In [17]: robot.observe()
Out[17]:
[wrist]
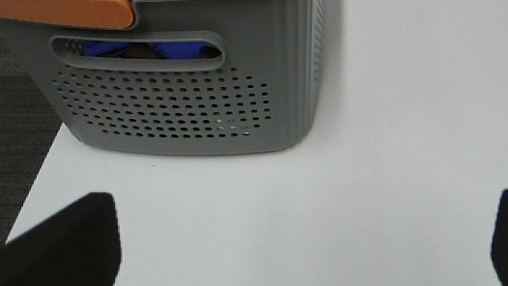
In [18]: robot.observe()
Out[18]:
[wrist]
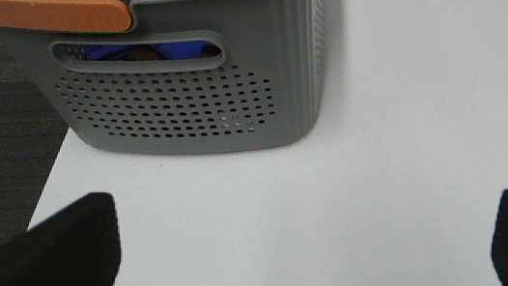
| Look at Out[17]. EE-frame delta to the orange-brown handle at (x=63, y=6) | Left: 14.7 centimeters, then up: 2.1 centimeters, then forward: 19.8 centimeters |
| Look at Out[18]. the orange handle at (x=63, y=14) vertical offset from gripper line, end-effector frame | Up: 1.7 centimeters |
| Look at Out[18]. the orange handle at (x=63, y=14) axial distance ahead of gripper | 19.6 centimeters |
